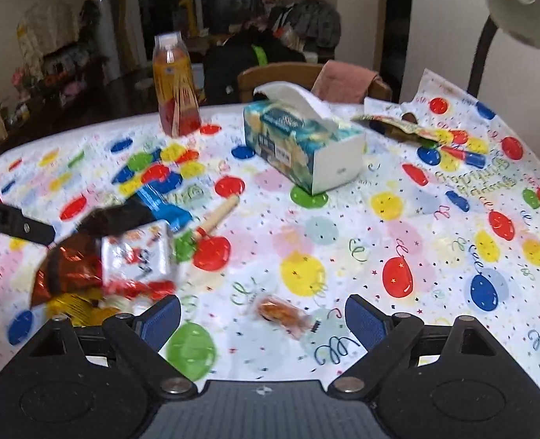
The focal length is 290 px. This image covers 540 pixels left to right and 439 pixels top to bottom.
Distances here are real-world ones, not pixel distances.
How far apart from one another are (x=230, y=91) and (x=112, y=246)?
1.74m

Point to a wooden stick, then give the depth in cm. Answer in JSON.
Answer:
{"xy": [219, 212], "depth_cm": 33.3}

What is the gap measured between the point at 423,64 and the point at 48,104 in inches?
136.53

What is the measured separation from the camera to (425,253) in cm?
28.2

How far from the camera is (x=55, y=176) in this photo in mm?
426

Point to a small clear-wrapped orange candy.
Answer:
(280, 310)

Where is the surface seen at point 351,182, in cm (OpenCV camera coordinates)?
(10.7, -4.9, 37.4)

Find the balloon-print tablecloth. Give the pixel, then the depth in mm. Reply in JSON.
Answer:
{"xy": [404, 218], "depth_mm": 316}

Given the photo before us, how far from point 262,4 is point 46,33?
3221mm

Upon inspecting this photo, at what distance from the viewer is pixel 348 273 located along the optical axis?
0.27 m

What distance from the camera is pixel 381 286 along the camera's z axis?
25.7 cm

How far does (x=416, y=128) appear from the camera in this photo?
0.45m

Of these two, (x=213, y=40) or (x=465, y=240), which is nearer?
(x=465, y=240)

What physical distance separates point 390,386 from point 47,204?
0.50 metres

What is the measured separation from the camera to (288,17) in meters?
2.34

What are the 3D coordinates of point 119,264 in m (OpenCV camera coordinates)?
(-0.141, 0.042, 0.250)

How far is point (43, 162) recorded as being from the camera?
0.47m

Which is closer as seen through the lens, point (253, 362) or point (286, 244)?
point (253, 362)

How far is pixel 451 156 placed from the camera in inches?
16.08
